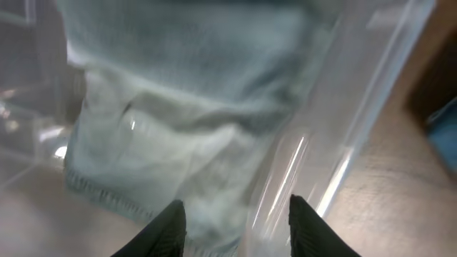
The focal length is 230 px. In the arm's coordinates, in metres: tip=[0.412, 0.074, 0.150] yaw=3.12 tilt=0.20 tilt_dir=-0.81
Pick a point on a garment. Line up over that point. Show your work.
Garment: pixel (201, 67)
Spot straight below the gripper: (247, 120)
Gap right in the picture ≈ -0.045 m
Gap up in the picture ≈ 0.053 m
Picture right, in the arm's axes = (cos(yaw), sin(yaw)) = (cos(3.12), sin(3.12)) = (-1.000, 0.022)
Picture up, in the arm's axes = (-sin(yaw), cos(yaw)) = (-0.022, -1.000)
Move = gap right * picture right + gap up * picture up = -0.045 * (-1.000, 0.022) + 0.053 * (-0.022, -1.000) = (0.044, -0.054) m
New position = tip + move = (0.412, 0.074) + (0.044, -0.054) = (0.456, 0.020) m
Length of the move = sqrt(0.044^2 + (-0.054)^2) = 0.070 m
Lined up before moving (within 0.02 m)? 0.070 >= 0.02, so no
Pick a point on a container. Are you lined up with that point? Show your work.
Container: pixel (53, 225)
Spot straight below the gripper: (247, 120)
Gap right in the picture ≈ -0.284 m
Gap up in the picture ≈ -0.178 m
Picture right, in the arm's axes = (cos(yaw), sin(yaw)) = (cos(3.12), sin(3.12)) = (-1.000, 0.022)
Picture up, in the arm's axes = (-sin(yaw), cos(yaw)) = (-0.022, -1.000)
Move = gap right * picture right + gap up * picture up = -0.284 * (-1.000, 0.022) + (-0.178) * (-0.022, -1.000) = (0.288, 0.172) m
New position = tip + move = (0.412, 0.074) + (0.288, 0.172) = (0.700, 0.246) m
Length of the move = sqrt(0.288^2 + 0.172^2) = 0.335 m
Lined up (within 0.02 m)? 0.335 >= 0.02, so no
